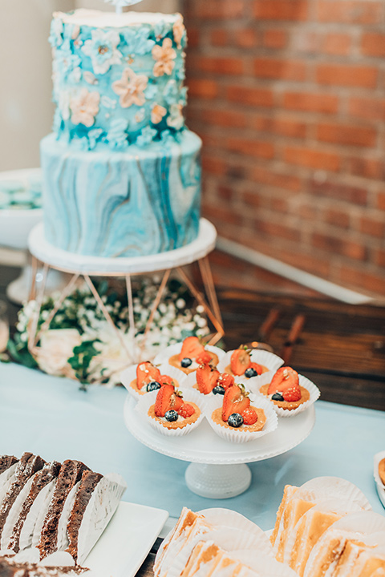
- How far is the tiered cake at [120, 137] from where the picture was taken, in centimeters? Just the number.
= 130.2
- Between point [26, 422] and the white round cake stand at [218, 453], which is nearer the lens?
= white round cake stand at [218, 453]
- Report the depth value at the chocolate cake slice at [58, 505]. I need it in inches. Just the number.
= 40.7
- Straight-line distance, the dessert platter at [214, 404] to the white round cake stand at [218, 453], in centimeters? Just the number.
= 7.0
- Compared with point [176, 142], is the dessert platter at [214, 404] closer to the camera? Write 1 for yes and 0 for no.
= 1
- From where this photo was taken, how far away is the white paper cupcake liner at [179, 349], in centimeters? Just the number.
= 124.2
